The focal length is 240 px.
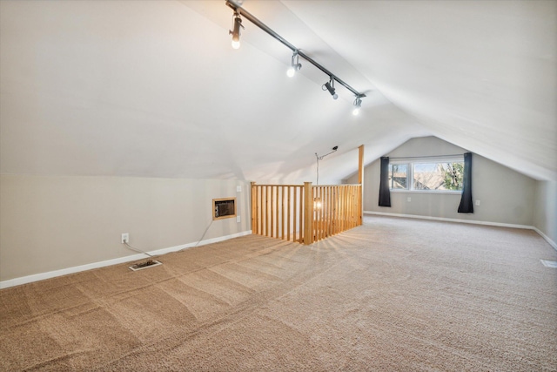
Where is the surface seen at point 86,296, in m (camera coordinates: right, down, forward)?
(-1.72, 0.99, 2.11)

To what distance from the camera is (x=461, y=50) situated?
116cm

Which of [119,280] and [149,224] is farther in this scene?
[149,224]

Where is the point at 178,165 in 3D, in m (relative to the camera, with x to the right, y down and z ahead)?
(-1.36, -0.28, 3.21)

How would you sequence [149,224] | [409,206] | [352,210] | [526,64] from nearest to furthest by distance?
[526,64], [149,224], [352,210], [409,206]

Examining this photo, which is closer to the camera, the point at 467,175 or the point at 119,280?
the point at 119,280

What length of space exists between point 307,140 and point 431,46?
2.90m

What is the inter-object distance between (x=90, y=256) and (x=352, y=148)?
17.0ft

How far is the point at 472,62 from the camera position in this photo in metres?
1.23

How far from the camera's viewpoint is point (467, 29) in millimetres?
957

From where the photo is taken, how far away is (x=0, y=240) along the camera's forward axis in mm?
2262

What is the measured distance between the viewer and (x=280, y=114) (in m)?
3.14

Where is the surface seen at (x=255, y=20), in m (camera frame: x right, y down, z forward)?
(-0.17, -1.22, 1.74)

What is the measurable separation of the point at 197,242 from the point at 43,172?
201 cm

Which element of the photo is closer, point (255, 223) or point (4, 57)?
point (4, 57)

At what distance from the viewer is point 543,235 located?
14.4 feet

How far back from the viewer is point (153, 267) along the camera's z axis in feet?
9.33

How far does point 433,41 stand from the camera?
1.20m

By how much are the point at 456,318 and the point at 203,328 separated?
1.91m

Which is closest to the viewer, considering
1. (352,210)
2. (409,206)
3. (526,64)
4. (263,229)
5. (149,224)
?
(526,64)

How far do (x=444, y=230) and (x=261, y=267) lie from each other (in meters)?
4.30

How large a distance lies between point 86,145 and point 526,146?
4.60m

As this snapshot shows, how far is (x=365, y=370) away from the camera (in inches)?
51.7
